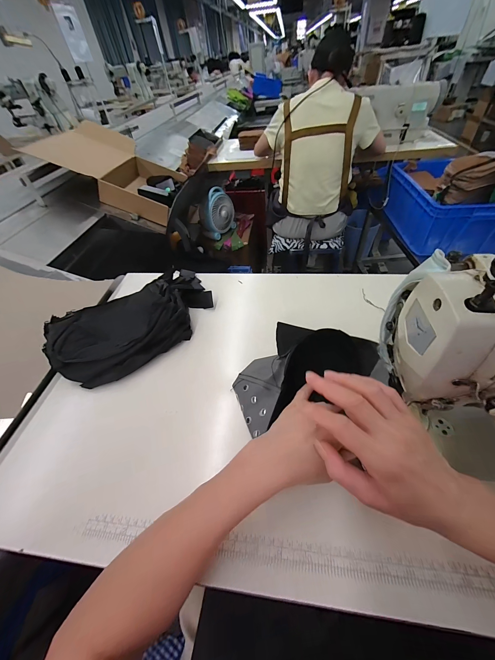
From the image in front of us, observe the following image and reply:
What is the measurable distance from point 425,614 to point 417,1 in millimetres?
2514

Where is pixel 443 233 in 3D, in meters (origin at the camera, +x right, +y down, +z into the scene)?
(0.784, -0.386, 1.003)

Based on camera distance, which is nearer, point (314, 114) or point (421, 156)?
point (314, 114)

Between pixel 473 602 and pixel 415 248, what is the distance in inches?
45.91

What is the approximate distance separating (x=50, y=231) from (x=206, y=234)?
0.843 metres

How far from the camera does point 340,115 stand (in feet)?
3.304

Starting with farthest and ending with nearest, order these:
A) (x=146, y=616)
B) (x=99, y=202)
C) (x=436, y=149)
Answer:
(x=436, y=149), (x=99, y=202), (x=146, y=616)

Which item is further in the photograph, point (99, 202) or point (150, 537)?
point (99, 202)

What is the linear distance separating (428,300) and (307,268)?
68.86 inches

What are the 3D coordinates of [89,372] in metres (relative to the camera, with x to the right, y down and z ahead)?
(-0.269, 0.072, 0.425)

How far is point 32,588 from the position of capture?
452 millimetres

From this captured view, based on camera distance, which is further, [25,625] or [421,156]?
[421,156]

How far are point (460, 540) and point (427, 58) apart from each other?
7.776 ft

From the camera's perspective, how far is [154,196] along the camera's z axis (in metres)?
1.029

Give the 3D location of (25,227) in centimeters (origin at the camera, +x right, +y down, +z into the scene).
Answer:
(-70.8, -32.8, 79.8)

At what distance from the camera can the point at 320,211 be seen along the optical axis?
3.806 ft

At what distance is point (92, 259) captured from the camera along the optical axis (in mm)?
1348

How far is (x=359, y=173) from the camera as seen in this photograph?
153.5 cm

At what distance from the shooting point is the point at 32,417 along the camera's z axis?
0.395 metres

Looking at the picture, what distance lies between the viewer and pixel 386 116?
4.486 ft

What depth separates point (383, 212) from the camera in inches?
55.27

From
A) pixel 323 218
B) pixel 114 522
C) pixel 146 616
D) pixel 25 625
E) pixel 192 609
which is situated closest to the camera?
pixel 146 616

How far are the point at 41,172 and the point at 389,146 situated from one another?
5.493 ft
